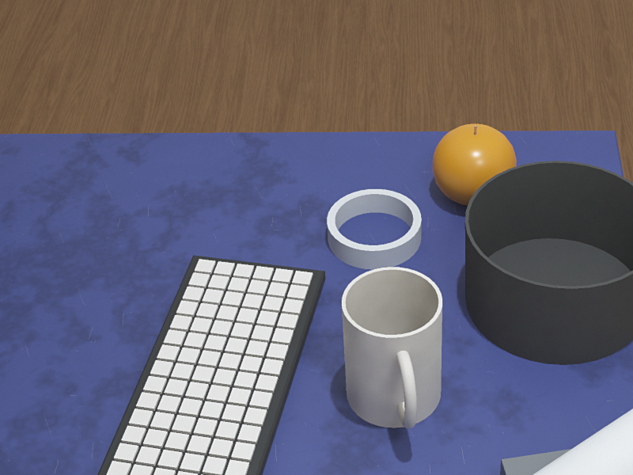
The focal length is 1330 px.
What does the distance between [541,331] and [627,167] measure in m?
1.50

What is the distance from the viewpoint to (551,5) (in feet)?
9.91

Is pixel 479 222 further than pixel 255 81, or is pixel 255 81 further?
pixel 255 81

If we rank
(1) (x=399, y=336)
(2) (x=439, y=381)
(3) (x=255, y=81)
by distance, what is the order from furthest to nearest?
(3) (x=255, y=81), (2) (x=439, y=381), (1) (x=399, y=336)

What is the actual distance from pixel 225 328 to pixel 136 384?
0.308ft

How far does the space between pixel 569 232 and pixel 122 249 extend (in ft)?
1.43

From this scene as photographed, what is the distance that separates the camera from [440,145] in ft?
4.29

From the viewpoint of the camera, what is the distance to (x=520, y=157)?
1384mm

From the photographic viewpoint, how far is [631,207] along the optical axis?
3.963 feet

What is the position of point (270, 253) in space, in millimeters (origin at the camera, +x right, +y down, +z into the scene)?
(-45, 16, 1293)

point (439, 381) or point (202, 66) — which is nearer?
point (439, 381)

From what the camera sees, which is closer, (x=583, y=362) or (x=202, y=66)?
(x=583, y=362)

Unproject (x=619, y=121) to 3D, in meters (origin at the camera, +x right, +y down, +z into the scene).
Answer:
(0.612, -0.234, 2.684)

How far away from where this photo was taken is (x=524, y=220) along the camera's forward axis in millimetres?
1265

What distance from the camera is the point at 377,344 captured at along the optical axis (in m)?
1.06

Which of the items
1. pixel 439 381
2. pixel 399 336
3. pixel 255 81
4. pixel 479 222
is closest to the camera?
pixel 399 336

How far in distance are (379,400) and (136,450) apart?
20.5 centimetres

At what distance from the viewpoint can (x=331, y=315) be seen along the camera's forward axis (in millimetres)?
1226

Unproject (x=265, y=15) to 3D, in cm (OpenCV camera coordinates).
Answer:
(-11.7, -50.8, 304.9)

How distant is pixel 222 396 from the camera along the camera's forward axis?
113.6cm

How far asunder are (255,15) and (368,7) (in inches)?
10.24

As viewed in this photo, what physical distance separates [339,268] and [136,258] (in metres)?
0.20

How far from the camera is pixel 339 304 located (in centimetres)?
123.6
